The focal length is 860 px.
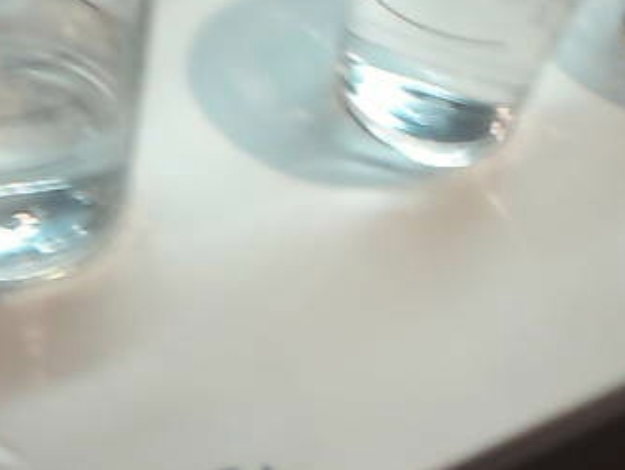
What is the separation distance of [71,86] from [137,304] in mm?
70

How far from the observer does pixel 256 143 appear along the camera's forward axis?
10.93 inches

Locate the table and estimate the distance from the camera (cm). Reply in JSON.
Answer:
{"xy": [466, 330], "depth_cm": 24.3}

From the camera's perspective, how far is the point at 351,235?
259 mm

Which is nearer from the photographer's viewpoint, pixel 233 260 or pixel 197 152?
pixel 233 260

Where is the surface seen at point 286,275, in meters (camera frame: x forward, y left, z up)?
(0.245, 0.007, -0.011)

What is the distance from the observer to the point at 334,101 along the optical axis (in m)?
0.298

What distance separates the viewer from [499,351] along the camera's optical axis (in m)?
0.241

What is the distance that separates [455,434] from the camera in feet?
0.727

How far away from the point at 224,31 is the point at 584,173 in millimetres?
139

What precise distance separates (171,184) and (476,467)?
118mm

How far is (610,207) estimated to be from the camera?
287 mm

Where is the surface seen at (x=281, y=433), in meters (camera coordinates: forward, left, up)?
(0.214, 0.008, -0.048)

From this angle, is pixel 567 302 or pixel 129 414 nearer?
pixel 129 414

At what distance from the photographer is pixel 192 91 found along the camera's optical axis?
0.945 feet

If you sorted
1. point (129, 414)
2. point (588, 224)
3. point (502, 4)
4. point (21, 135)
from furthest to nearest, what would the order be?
point (588, 224) → point (502, 4) → point (129, 414) → point (21, 135)

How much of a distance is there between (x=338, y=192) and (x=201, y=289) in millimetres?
57

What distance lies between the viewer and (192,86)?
11.43 inches
